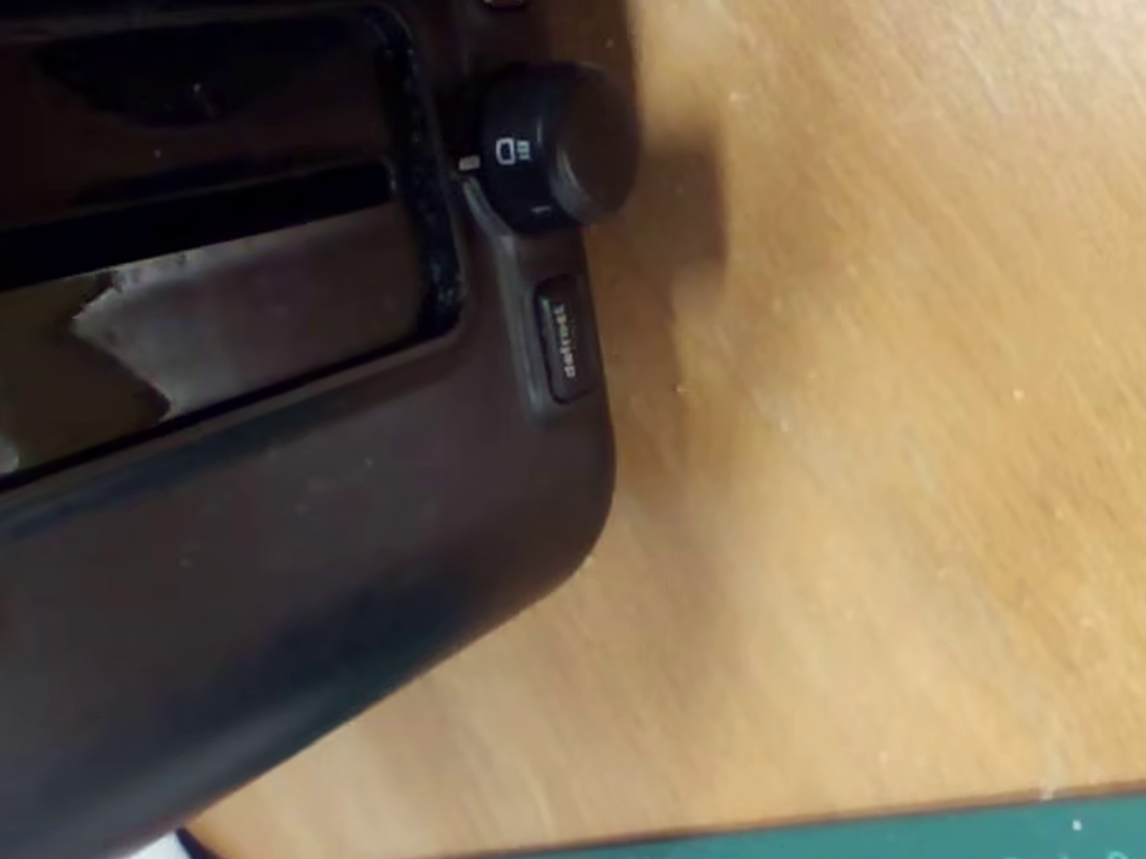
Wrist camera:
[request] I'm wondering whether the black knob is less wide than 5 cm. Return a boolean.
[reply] True
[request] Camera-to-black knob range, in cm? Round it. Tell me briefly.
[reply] The black knob sits about 27 cm away.
